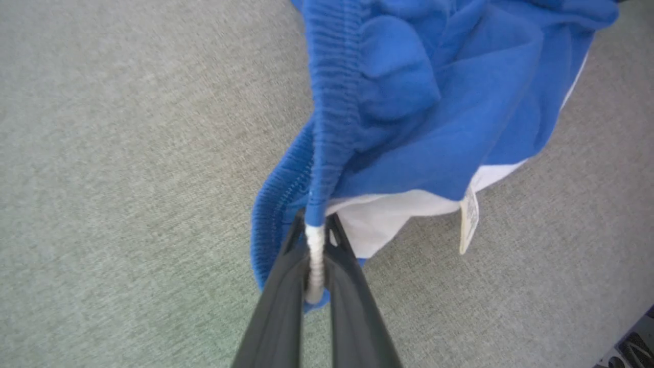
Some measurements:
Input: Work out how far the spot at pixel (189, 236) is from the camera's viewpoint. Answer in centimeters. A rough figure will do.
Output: 12 cm
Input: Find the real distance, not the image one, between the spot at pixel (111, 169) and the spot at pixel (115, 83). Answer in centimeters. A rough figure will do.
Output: 5 cm
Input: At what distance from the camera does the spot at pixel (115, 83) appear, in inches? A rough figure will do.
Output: 6 in
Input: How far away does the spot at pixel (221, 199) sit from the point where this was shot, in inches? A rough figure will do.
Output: 5 in
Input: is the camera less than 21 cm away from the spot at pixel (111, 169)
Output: Yep
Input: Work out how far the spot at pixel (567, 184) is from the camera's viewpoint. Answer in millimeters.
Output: 138 mm
